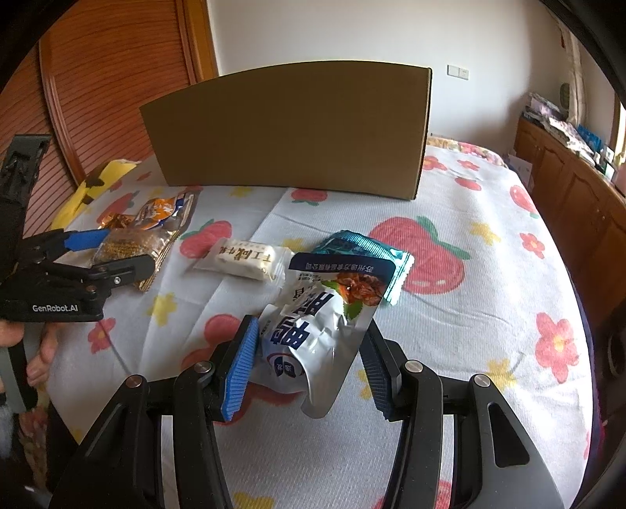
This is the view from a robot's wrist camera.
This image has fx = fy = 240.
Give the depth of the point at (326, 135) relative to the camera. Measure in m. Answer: 0.179 m.
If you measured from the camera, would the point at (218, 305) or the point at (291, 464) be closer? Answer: The point at (291, 464).
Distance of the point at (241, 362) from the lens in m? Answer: 0.083 m.
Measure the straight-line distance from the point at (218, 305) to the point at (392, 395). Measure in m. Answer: 0.113 m.
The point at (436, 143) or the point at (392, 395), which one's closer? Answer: The point at (392, 395).
